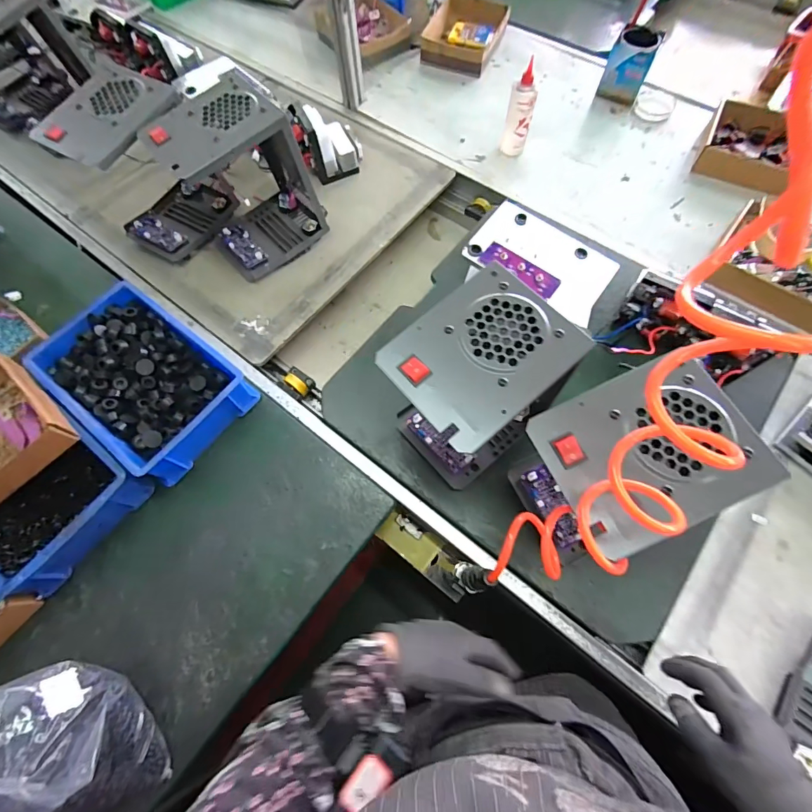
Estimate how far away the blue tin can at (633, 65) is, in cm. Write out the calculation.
Opposite edges: (646, 25), (611, 101)
True size ≈ 19.4 cm
Size in the image = √((646 - 611)² + (101 - 25)²) = 84 px
Focal length ≈ 410 px
Depth = focal length × true size / size in the image = 410 × 19.4 / 84 = 94.7 cm
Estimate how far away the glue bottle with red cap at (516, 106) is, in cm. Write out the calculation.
Opposite edges: (532, 56), (510, 157)
True size ≈ 21.4 cm
Size in the image = √((532 - 510)² + (157 - 56)²) = 103 px
Depth = focal length × true size / size in the image = 410 × 21.4 / 103 = 85.2 cm
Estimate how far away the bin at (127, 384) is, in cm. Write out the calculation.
Opposite edges: (76, 317), (209, 447)
True size ≈ 29.8 cm
Size in the image = √((209 - 76)² + (447 - 317)²) = 186 px
Depth = focal length × true size / size in the image = 410 × 29.8 / 186 = 65.7 cm
